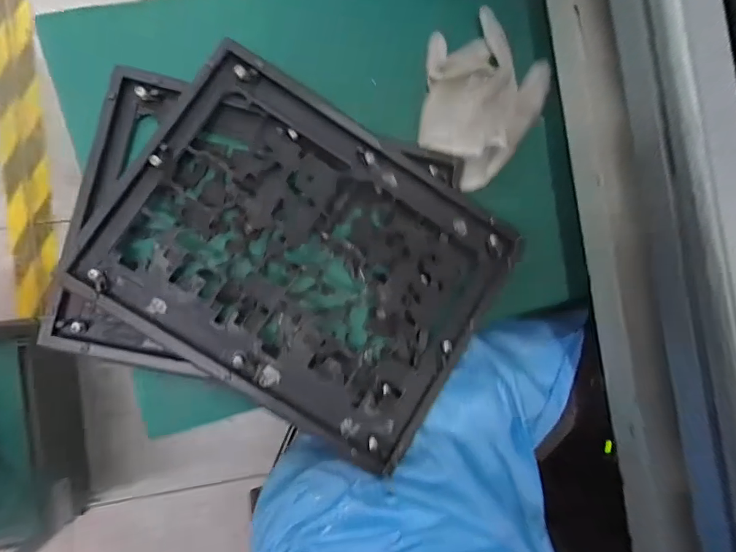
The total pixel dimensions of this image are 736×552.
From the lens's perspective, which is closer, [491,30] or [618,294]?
[618,294]

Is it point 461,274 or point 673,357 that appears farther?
point 461,274

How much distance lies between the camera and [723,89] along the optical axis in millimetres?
315

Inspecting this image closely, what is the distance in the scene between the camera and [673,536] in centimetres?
37.9

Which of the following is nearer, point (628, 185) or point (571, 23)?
point (628, 185)

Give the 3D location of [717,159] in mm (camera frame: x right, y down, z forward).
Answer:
(244, -81, 310)

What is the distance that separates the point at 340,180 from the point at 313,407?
0.212 meters

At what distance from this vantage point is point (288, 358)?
1.334 feet

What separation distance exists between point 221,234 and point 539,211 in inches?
12.89

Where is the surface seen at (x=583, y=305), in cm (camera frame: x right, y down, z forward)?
(22.9, 3.1, 47.4)

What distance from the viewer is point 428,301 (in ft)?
1.446

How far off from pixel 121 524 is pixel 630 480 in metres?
1.003

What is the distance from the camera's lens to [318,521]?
38.7cm

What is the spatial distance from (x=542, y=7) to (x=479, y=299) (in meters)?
0.321

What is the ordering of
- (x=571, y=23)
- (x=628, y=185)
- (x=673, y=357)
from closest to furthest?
(x=673, y=357)
(x=628, y=185)
(x=571, y=23)

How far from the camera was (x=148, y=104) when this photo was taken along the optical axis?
0.418 meters

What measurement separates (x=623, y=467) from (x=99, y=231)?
535 millimetres

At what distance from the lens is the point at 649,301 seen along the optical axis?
1.198 ft

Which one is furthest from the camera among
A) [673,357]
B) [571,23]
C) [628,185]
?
[571,23]

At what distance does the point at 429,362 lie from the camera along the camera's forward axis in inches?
16.45

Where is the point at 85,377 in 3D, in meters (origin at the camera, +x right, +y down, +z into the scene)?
(-0.604, 0.218, 0.956)

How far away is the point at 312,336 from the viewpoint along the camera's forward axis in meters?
0.409

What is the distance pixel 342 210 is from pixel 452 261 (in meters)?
0.117
